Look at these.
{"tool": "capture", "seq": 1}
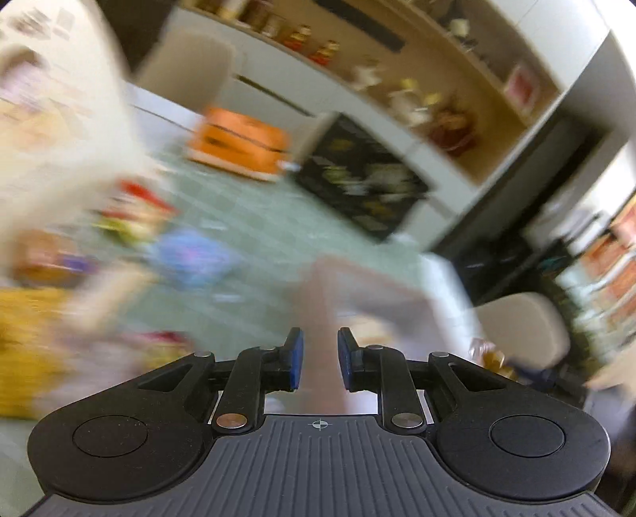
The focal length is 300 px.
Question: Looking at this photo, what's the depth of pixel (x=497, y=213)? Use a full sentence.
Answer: The depth of pixel (x=497, y=213) is 2762mm.

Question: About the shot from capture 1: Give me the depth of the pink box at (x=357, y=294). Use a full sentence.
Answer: The camera depth at the pink box at (x=357, y=294) is 362mm.

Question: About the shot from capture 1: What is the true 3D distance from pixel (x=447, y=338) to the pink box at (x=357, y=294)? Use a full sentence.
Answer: The distance separating pixel (x=447, y=338) and the pink box at (x=357, y=294) is roughly 141mm.

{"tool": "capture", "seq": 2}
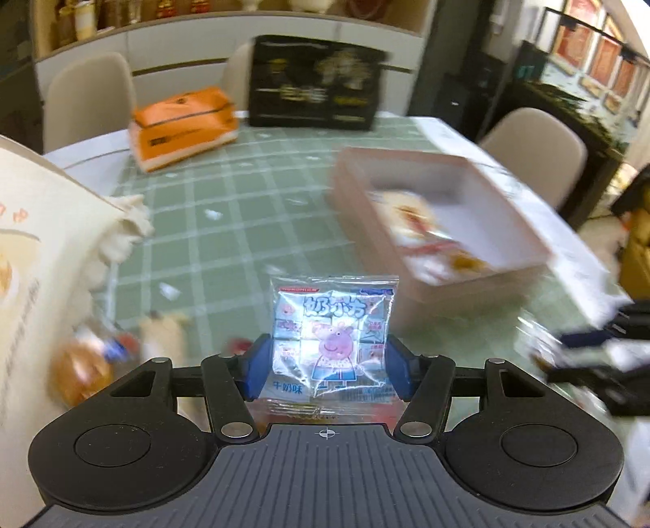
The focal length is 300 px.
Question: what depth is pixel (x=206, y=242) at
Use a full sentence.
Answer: Pixel (x=206, y=242) has a depth from the camera of 287mm.

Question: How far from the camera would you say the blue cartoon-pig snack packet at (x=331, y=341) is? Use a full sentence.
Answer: Along the camera's viewing axis, the blue cartoon-pig snack packet at (x=331, y=341) is 138mm out.

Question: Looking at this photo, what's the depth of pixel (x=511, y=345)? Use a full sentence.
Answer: Pixel (x=511, y=345) lies at roughly 259mm from the camera.

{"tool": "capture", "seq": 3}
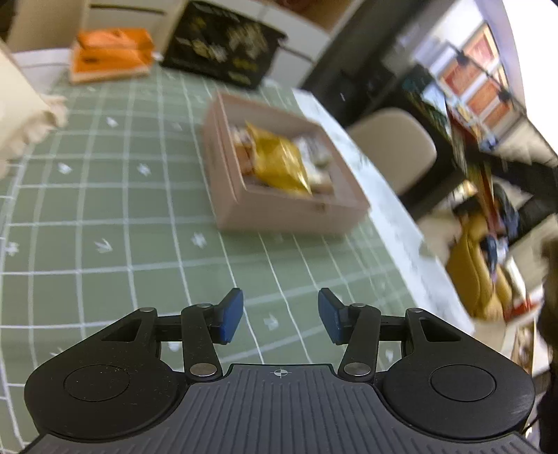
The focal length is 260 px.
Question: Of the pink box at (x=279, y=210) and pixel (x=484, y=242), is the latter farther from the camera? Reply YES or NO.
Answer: YES

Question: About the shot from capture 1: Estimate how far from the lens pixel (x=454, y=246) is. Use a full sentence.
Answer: From the lens, pixel (x=454, y=246) is about 2750mm away.

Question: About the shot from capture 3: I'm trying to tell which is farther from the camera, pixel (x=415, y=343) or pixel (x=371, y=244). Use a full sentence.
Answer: Between pixel (x=415, y=343) and pixel (x=371, y=244), the one lying at greater depth is pixel (x=371, y=244).

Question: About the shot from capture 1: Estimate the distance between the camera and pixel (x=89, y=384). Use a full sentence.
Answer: Pixel (x=89, y=384) sits 148mm from the camera.

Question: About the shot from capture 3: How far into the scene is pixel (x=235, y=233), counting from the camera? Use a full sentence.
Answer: Looking through the camera, pixel (x=235, y=233) is about 285mm away.

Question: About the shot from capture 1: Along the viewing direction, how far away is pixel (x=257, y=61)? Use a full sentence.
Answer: The camera sees pixel (x=257, y=61) at a depth of 977mm.

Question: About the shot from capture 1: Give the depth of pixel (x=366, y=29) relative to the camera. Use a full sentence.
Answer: Along the camera's viewing axis, pixel (x=366, y=29) is 1074mm out.

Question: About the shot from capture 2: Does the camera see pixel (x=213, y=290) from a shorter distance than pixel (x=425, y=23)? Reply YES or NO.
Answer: YES

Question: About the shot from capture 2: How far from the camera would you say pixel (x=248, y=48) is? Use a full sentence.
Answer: Pixel (x=248, y=48) has a depth from the camera of 637mm.

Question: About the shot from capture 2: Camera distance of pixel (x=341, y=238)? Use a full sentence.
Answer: The photo places pixel (x=341, y=238) at a depth of 317mm.

